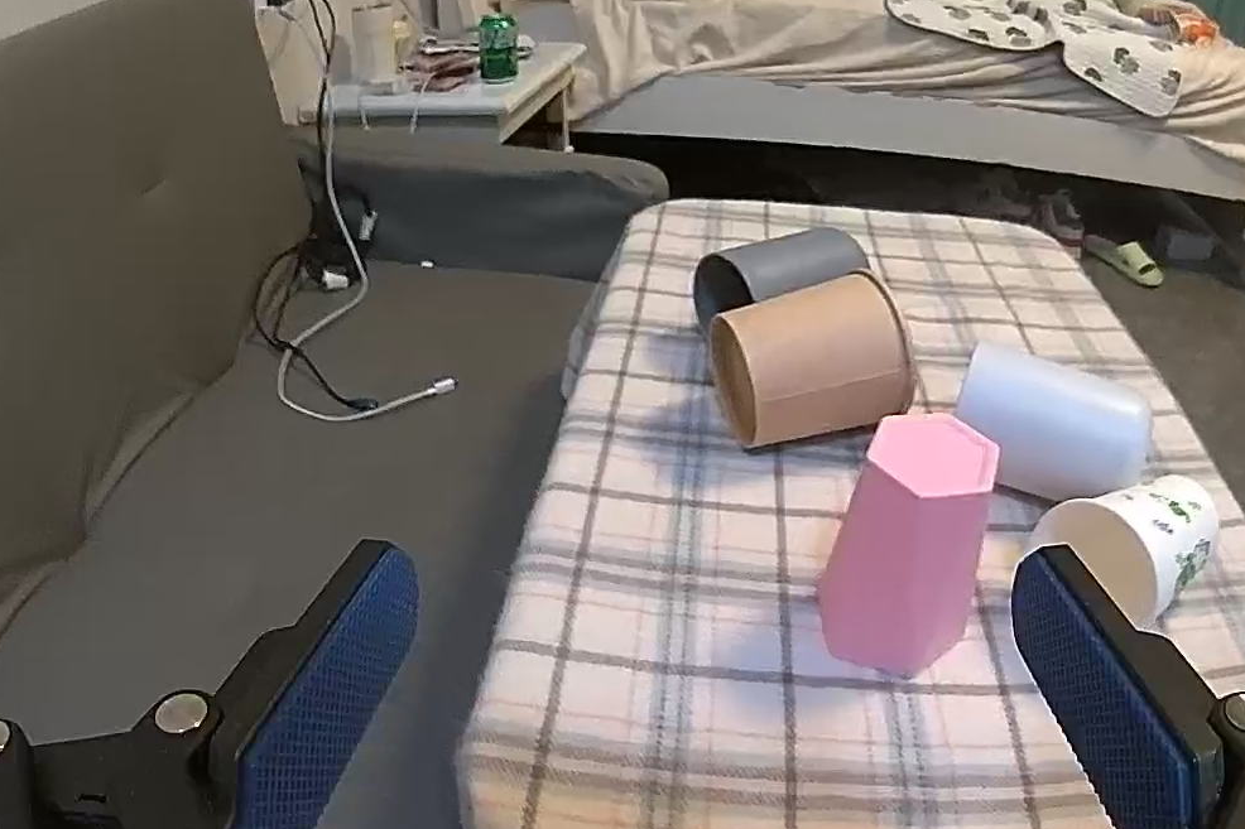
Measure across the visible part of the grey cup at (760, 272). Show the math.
Real size ~ 11.1 cm
Edge pixels: (695, 298), (851, 237)
Apparent size = sqrt((851 - 695)**2 + (298 - 237)**2) = 168 px
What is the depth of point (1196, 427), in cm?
126.6
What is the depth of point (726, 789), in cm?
25.2
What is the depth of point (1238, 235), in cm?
178.1
